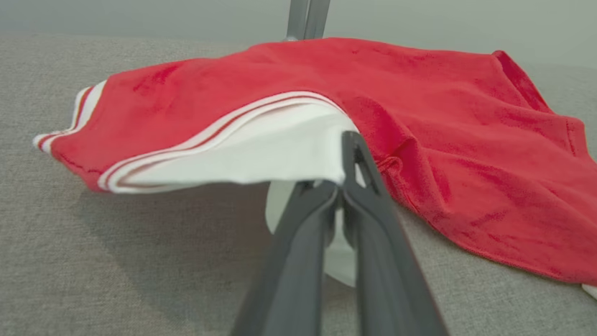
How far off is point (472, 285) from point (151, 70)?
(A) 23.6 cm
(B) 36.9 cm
A
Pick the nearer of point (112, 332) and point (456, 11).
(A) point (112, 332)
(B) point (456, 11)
A
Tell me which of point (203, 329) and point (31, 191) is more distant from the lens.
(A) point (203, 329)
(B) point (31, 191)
B
